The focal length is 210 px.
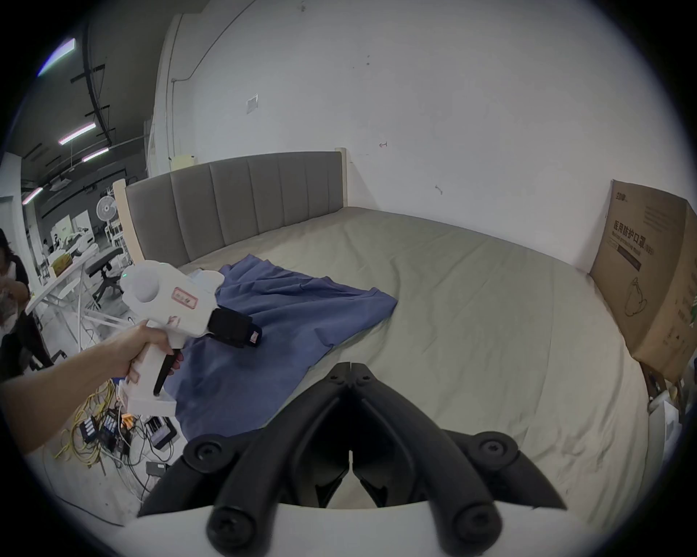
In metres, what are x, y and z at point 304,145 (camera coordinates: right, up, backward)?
(-0.329, 1.000, -1.329)

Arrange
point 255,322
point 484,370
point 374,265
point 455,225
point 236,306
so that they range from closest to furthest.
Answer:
point 484,370 → point 255,322 → point 236,306 → point 374,265 → point 455,225

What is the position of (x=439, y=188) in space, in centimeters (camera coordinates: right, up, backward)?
(47.7, 47.4, -94.7)

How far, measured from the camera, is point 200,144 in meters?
2.47

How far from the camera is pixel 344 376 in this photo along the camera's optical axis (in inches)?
3.61

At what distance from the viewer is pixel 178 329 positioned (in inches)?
7.42

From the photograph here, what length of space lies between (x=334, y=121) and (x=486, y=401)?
1520 millimetres

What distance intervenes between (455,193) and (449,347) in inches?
35.11

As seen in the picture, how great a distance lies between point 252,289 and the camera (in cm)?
45.5

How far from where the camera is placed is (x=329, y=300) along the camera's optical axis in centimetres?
41.1

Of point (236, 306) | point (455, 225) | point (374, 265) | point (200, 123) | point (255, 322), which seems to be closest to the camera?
point (255, 322)

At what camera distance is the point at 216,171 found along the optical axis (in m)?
0.61

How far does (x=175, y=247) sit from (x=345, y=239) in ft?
2.11

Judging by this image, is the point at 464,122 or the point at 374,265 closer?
the point at 374,265

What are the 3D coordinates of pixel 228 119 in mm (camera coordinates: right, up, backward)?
(-1467, 1947, -1749)

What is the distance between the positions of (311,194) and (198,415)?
1065 millimetres

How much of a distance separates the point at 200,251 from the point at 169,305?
628 millimetres

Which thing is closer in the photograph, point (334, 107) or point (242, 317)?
point (242, 317)

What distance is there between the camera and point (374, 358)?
12.22 inches

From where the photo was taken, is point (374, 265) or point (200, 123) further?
point (200, 123)

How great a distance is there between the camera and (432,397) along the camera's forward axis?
243mm

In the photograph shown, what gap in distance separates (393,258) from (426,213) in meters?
0.60

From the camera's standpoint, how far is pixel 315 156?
981mm
